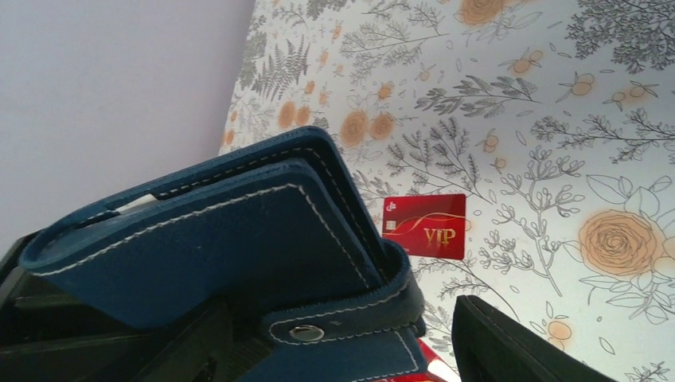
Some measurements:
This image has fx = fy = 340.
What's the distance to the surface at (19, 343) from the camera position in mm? ~102mm
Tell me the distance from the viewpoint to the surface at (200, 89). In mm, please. ~635mm
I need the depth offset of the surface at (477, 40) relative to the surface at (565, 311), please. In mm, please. ~74mm
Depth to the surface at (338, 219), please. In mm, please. ~70mm
